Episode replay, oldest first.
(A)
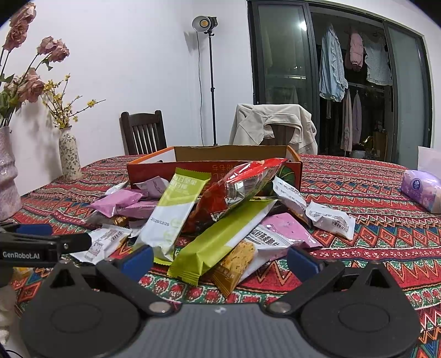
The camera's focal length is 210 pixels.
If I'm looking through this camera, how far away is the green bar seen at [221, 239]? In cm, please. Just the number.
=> 19.4
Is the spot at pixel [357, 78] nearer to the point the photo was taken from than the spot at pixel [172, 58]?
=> No.
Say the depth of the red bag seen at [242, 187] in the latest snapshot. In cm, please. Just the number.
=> 19.9
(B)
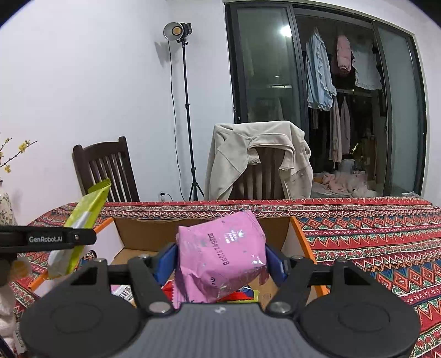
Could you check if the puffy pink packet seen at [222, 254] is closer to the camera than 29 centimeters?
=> Yes.
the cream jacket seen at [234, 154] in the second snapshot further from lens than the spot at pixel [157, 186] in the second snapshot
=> No.
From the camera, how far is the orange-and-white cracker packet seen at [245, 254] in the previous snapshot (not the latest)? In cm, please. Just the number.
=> 18.6
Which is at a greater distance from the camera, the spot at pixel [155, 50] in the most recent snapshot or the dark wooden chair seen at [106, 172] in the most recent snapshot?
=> spot at pixel [155, 50] in the most recent snapshot
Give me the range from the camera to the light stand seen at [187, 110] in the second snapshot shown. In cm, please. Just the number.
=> 159.2
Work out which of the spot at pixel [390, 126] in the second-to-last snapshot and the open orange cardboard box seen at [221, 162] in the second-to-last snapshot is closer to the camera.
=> open orange cardboard box seen at [221, 162] in the second-to-last snapshot
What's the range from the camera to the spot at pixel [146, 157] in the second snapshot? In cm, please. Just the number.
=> 132.1
